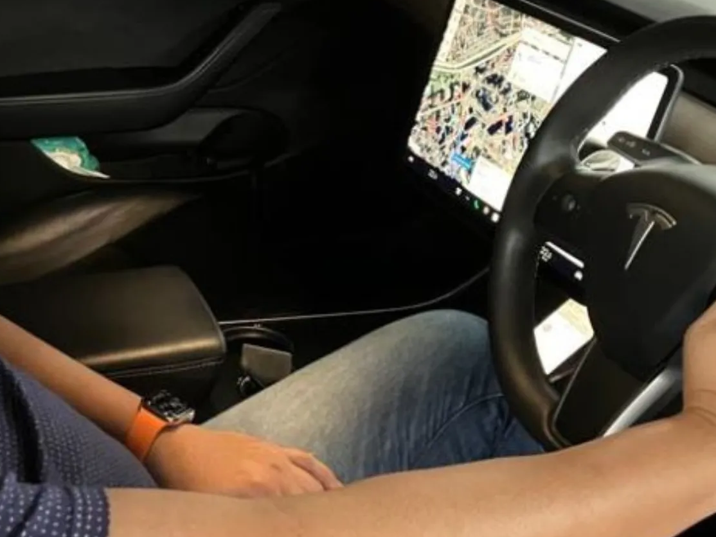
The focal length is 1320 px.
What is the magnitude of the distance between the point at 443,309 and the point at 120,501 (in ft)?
3.82

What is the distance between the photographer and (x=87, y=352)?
1.48 m

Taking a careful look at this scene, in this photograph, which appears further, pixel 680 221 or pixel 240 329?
pixel 240 329

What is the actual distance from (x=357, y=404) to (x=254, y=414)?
4.4 inches

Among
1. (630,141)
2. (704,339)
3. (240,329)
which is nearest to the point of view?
(704,339)

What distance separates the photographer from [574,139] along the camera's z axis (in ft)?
3.98

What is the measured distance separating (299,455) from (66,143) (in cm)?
108

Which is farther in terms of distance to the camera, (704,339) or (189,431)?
(189,431)

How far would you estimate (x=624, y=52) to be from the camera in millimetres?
1186

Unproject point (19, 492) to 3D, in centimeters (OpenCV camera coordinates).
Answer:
(-20, 13, 76)

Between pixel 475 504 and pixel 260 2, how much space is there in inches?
58.6

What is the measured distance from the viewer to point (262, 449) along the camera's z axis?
4.06ft

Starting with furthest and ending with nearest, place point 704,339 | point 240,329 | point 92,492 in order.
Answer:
point 240,329 > point 704,339 > point 92,492

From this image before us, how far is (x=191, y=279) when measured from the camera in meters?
1.99

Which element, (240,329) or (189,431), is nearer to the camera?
(189,431)

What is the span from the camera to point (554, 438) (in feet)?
3.79

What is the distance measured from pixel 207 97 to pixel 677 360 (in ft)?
4.38

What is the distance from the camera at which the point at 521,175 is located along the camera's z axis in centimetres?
123

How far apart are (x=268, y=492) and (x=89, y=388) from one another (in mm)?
241

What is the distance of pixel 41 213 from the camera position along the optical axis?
2.04 meters

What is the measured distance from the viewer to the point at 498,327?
121cm

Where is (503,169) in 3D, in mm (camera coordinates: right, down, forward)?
(191, -131, 1747)

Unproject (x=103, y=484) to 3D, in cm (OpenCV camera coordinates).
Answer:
(-22, 19, 114)
